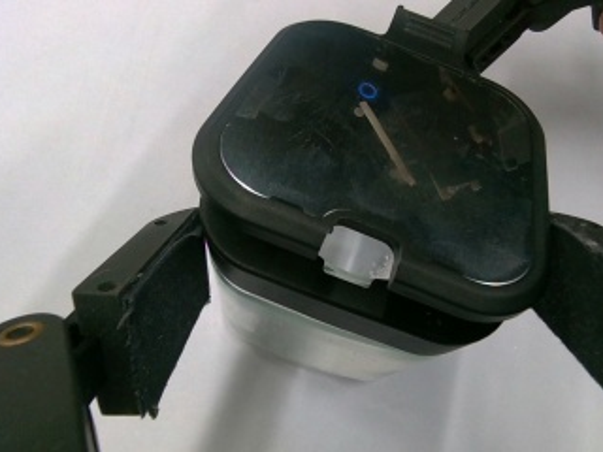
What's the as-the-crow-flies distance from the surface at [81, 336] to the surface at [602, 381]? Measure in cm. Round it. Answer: 9 cm.
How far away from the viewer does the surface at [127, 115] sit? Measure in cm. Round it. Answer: 20 cm.
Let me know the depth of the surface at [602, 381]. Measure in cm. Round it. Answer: 7 cm.
